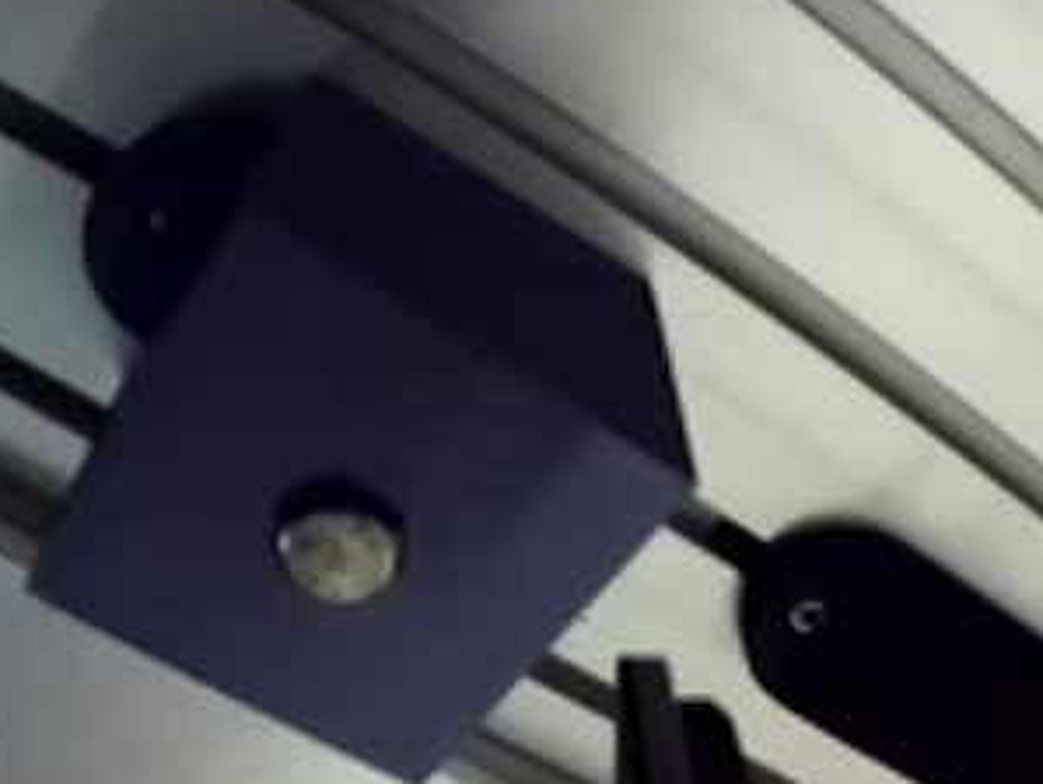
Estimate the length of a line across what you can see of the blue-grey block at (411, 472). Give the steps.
Physical size ≈ 7.4 cm
Edges: (164, 328), (603, 584)
Size in pixels = √((603 - 164)² + (584 - 328)²) = 508 px
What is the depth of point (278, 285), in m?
0.173
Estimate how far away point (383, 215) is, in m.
0.193
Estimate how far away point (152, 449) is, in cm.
18.6
